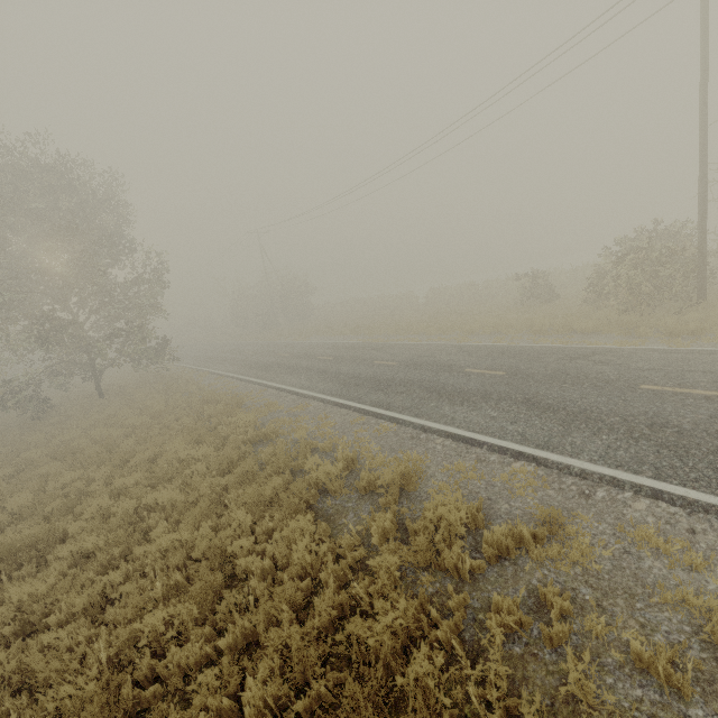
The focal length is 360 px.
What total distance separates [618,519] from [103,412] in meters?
21.1

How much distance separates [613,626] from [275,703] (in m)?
3.77

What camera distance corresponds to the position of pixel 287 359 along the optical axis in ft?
71.3

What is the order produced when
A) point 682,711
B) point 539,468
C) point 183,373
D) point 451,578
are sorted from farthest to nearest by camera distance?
point 183,373, point 539,468, point 451,578, point 682,711

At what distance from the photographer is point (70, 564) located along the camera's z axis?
710 centimetres

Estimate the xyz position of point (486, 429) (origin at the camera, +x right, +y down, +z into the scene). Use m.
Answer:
(2.96, 1.63, 8.34)

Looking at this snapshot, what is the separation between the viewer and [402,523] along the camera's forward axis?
617 cm

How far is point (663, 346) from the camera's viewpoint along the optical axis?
449 inches

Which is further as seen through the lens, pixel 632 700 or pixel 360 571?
pixel 360 571

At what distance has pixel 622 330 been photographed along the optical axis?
45.3 ft

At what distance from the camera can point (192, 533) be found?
6.93 meters

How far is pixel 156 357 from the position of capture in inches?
927

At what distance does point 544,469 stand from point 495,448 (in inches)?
43.9

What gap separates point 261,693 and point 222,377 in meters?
19.4

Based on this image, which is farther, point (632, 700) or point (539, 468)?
point (539, 468)

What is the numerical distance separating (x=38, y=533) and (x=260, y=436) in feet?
17.6

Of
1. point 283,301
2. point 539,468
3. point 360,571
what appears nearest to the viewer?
point 360,571

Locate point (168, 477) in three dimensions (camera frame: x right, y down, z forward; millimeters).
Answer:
(-5090, 3168, 9609)

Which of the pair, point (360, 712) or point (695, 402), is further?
point (695, 402)

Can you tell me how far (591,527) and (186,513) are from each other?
7.36 meters

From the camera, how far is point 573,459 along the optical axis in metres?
6.57
